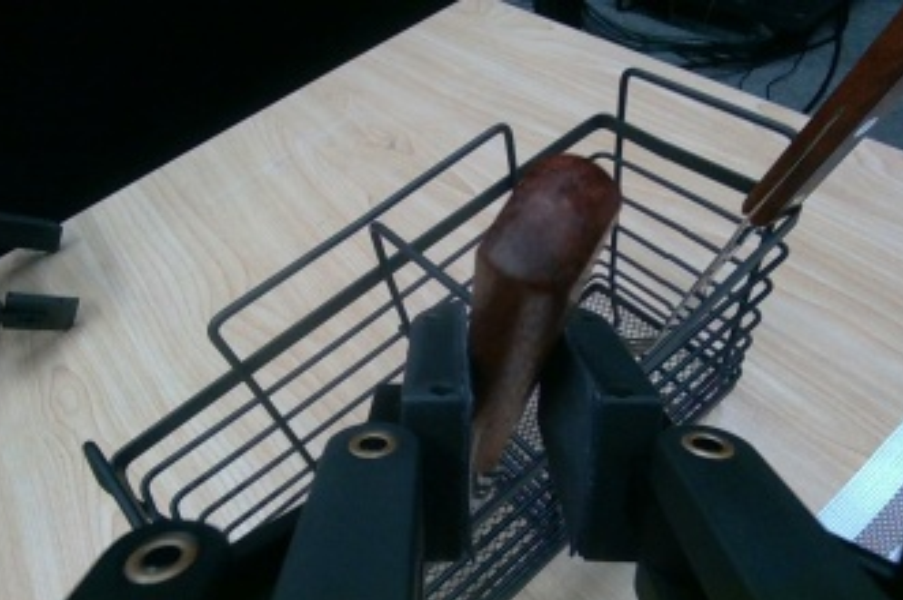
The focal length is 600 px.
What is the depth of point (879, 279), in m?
0.302
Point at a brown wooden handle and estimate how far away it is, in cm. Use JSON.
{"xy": [822, 143], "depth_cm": 14.7}
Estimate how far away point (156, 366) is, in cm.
35.8
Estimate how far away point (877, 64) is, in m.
0.130
